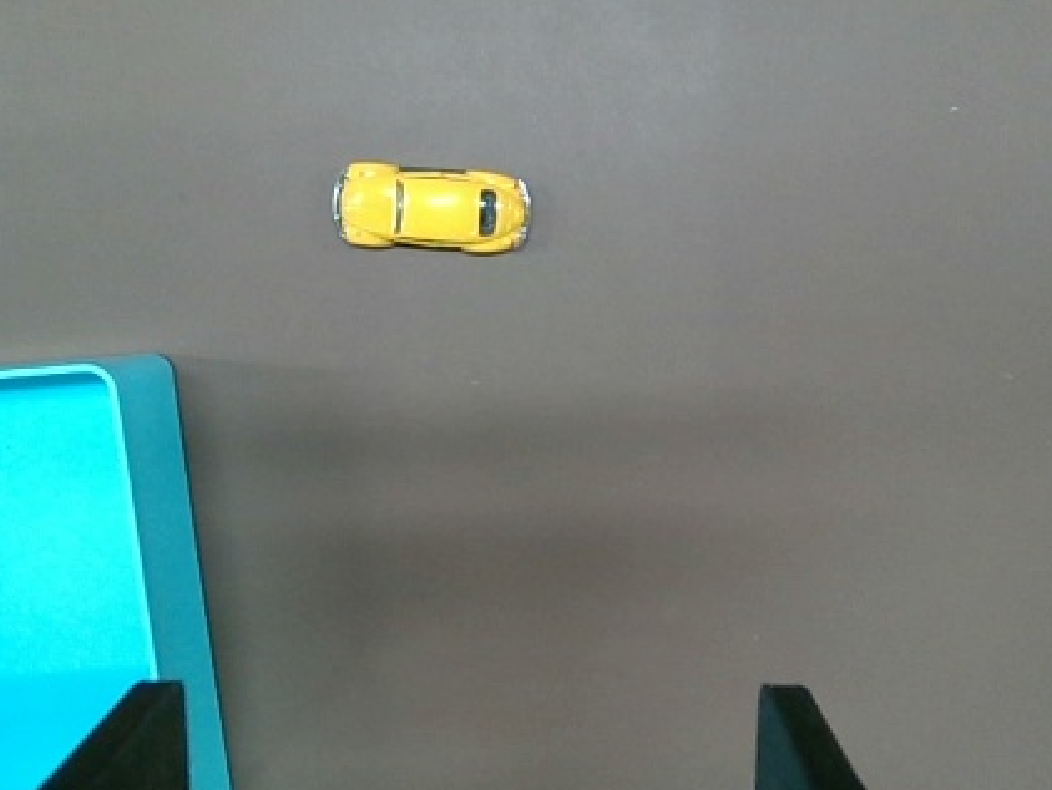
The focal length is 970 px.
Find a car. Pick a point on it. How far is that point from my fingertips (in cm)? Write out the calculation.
Where the fingertips would meet: pixel (478, 704), depth: about 16.4 cm
Car: pixel (385, 203), depth: about 54.0 cm
Forward = object depth - fingertip depth = 54.0 - 16.4 = 37.6 cm
Right of the fingertips: about -7.5 cm
Down from the fingertips: about -13.9 cm
Straight-line distance = sqrt(forward^2 + right^2 + down^2) = sqrt(37.6^2 + (-7.5)^2 + (-13.9)^2) = 40.8 cm
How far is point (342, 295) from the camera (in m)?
0.58
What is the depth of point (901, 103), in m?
0.56
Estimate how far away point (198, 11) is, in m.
0.55
